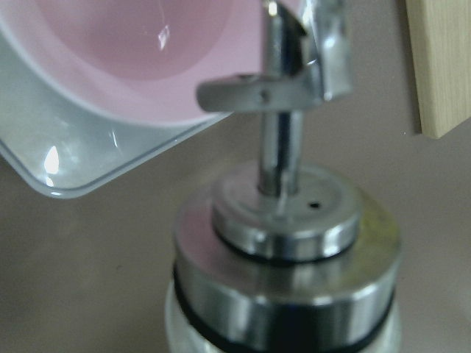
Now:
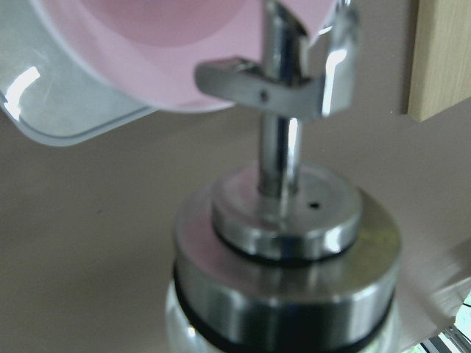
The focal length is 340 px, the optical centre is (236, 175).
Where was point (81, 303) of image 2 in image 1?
out of view
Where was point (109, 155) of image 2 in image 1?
[123, 207]
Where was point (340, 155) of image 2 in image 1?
[359, 183]
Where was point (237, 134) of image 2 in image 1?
hidden
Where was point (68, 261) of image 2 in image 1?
[91, 325]
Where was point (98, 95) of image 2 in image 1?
[103, 144]
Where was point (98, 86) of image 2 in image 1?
[102, 135]
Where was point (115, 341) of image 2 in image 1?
out of view
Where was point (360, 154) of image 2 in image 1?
[381, 180]
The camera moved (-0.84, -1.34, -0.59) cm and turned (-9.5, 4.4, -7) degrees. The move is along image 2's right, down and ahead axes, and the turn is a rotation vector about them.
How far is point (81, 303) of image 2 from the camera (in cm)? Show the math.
In image 1: out of view, so can't triangulate
Estimated depth ≈ 31.9 cm
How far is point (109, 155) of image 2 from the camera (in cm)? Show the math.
In image 1: (123, 207)
Lens distortion: small
Without the rotation = (123, 207) rotated by (9.5, -4.4, 7) degrees = (93, 135)
Disparity in y = 135 - 155 = -20 px
Pixels from centre = 135 - 175 = -40 px
Depth = (focal length · move down - pixels from centre · move ahead) / disparity = (340 · (-1.34) - (-40) · (-0.59)) / (-20) = (-455.6 - 23.6) / (-20) = -479.2 / (-20) = 24.0 cm
